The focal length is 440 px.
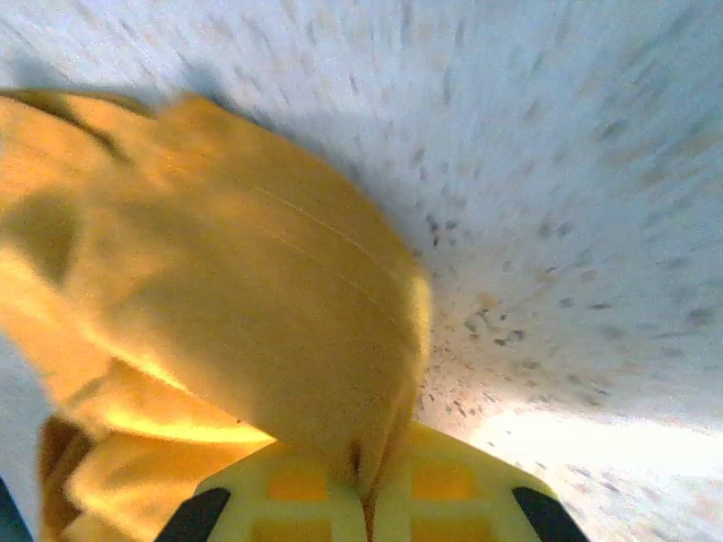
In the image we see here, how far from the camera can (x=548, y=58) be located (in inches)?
2.88

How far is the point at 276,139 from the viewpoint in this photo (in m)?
0.103

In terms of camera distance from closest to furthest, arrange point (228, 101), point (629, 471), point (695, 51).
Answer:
point (695, 51), point (629, 471), point (228, 101)

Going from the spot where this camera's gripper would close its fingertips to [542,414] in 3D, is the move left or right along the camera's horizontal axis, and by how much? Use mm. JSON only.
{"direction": "right", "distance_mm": 37}

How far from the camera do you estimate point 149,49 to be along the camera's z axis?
0.125m

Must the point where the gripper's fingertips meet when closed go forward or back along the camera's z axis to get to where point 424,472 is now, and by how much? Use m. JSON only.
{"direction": "back", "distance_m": 0.022}

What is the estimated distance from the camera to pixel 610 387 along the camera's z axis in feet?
0.278

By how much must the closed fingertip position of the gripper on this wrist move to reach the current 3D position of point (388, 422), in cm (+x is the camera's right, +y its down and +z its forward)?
(0.3, -0.7, -1.2)

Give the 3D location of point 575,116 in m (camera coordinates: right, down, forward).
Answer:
(0.036, -0.027, 0.074)

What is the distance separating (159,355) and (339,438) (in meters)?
0.050

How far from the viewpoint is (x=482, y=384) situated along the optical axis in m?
0.100

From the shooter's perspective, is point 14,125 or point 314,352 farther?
point 14,125

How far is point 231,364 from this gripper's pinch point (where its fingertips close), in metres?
0.034

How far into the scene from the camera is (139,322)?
106 millimetres

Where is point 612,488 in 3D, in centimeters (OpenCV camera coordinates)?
(5.2, 4.4, 9.1)

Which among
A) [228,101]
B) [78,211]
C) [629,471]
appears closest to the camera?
[629,471]

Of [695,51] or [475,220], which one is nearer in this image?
[695,51]

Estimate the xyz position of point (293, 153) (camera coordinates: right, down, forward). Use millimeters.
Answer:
(-16, -28, 101)

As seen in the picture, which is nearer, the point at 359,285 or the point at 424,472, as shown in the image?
the point at 424,472

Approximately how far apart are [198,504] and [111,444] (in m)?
0.115

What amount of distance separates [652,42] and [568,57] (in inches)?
0.45

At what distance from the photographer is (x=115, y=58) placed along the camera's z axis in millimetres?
134

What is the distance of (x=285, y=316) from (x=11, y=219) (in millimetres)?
121

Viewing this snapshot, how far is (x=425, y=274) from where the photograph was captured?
9.9 cm

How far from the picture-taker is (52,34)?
0.148 meters

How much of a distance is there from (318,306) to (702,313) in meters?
0.069
